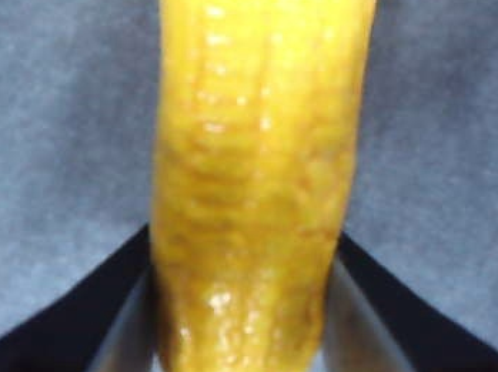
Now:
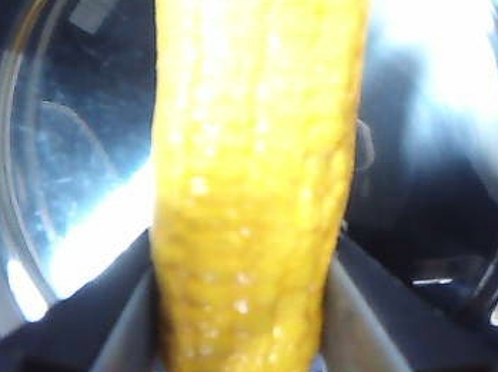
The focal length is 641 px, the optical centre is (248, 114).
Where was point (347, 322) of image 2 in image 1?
moved
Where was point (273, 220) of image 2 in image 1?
moved
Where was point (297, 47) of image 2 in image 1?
moved
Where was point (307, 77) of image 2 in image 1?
moved
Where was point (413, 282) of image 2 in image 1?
on the gripper
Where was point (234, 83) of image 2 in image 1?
moved
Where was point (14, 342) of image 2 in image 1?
on the gripper
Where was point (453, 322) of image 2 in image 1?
on the gripper
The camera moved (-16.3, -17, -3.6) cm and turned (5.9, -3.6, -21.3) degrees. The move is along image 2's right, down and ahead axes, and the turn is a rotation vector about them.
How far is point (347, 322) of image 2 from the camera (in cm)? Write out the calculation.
Same point in image 1: it moved, so can't triangulate
Depth ≈ 10.9 cm
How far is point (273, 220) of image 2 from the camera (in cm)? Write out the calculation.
Same point in image 1: it moved, so can't triangulate
Depth ≈ 10.6 cm
